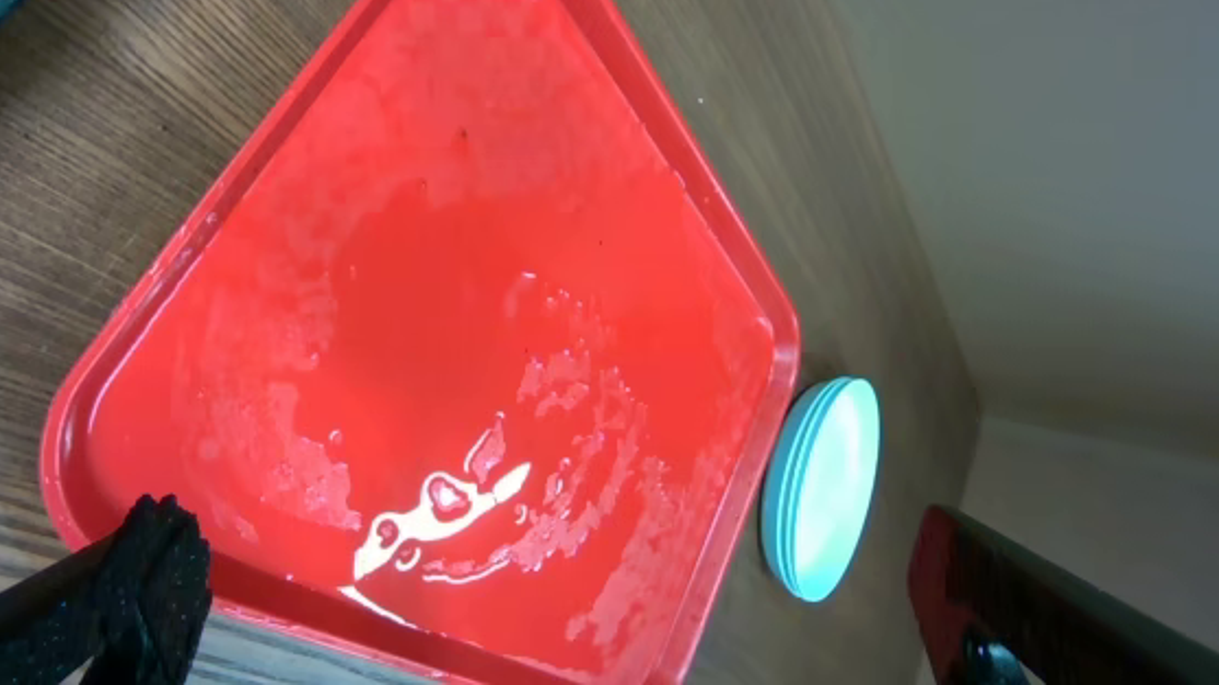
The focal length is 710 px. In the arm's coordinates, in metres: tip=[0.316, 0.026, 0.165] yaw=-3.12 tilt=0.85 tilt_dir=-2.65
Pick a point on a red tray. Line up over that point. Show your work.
Red tray: pixel (440, 360)
Going straight down, the gripper lands at: (146, 353)
Error right in the image: about 0.114 m
Error up in the image: about -0.018 m
Image right, in the arm's axes = (cos(yaw), sin(yaw)) = (cos(-3.12), sin(-3.12)) = (-1.000, -0.022)
Image up, in the arm's axes = (-sin(yaw), cos(yaw)) = (0.022, -1.000)
Move = error right * image right + error up * image up = 0.114 * (-1.000, -0.022) + (-0.018) * (0.022, -1.000) = (-0.114, 0.015) m
Target = tip + move = (0.316, 0.026) + (-0.114, 0.015) = (0.202, 0.041) m
Length of the move = sqrt((-0.114)^2 + 0.015^2) = 0.115 m
Already lined up (within 0.02 m)? 0.115 >= 0.02, so no
